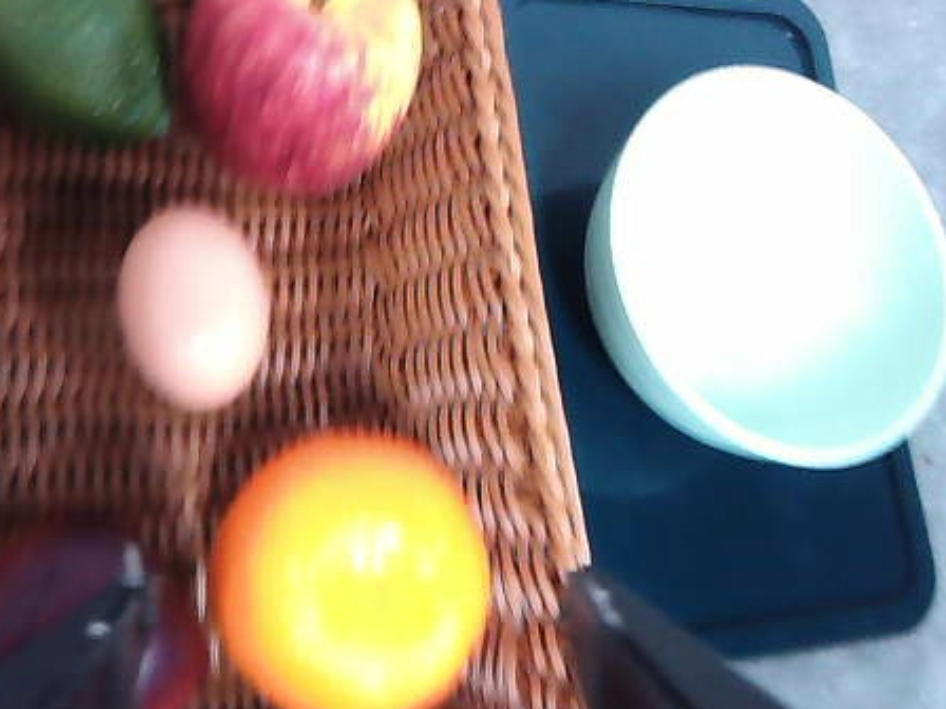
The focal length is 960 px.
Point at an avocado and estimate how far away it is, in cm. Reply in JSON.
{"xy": [36, 7], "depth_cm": 25.9}
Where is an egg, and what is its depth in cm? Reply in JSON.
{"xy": [191, 307], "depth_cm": 26.8}
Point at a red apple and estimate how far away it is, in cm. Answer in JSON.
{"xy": [303, 53], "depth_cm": 26.1}
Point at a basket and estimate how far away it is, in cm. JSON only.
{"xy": [501, 315], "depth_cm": 29.1}
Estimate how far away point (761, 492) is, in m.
0.376
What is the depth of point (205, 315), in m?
0.269
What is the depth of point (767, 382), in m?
0.370
